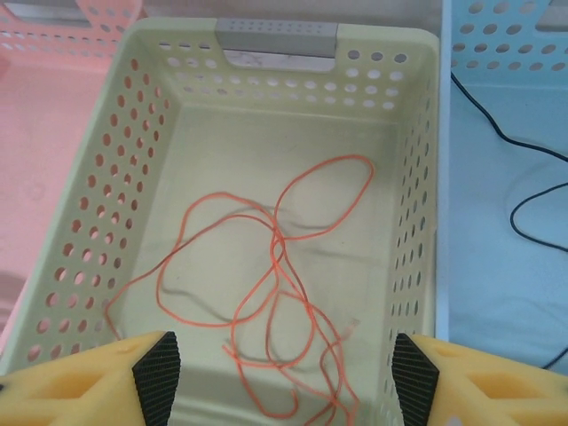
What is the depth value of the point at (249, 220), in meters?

About 0.270 m from the camera.

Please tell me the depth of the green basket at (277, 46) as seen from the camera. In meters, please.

It's 0.234 m away.

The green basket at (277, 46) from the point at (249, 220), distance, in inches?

About 4.9 in.

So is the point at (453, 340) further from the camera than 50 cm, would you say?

Nope

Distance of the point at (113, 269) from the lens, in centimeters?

About 24.9 cm.

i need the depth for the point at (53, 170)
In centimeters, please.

I'd estimate 31.0 cm.

